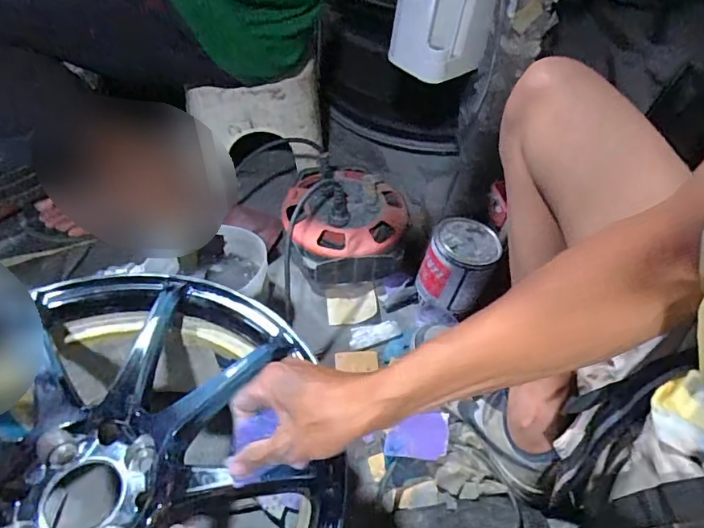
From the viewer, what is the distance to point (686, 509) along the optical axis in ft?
0.962

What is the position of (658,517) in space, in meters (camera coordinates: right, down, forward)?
(0.208, 0.172, 0.323)

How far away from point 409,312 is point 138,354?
0.408 metres

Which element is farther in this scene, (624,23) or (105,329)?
(624,23)

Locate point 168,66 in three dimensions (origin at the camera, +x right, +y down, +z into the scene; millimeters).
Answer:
(-248, -269, 696)

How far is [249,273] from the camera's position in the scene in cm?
77.0

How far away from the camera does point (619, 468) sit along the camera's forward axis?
0.388 meters

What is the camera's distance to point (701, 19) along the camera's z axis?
46.39 inches

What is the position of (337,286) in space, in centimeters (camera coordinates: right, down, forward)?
(-2.2, 3.7, 79.6)

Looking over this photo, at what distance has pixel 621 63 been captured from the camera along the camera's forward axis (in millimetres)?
1216

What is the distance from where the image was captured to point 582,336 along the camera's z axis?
1.095 ft

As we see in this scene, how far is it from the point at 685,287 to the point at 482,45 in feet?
1.556

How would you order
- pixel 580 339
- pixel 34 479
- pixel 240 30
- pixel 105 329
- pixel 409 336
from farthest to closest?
pixel 409 336, pixel 240 30, pixel 105 329, pixel 34 479, pixel 580 339

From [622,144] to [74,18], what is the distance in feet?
2.059

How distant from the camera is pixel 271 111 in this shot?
31.69 inches

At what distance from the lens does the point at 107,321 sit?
1.804 feet

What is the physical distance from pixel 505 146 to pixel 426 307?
0.958ft

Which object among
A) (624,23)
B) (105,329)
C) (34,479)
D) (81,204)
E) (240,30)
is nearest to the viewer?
(34,479)

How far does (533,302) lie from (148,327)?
14.86 inches

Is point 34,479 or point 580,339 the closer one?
point 580,339

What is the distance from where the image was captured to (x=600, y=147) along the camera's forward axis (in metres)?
0.465

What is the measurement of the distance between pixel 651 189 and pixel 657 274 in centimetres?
16.6

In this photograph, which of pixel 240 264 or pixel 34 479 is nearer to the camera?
pixel 34 479
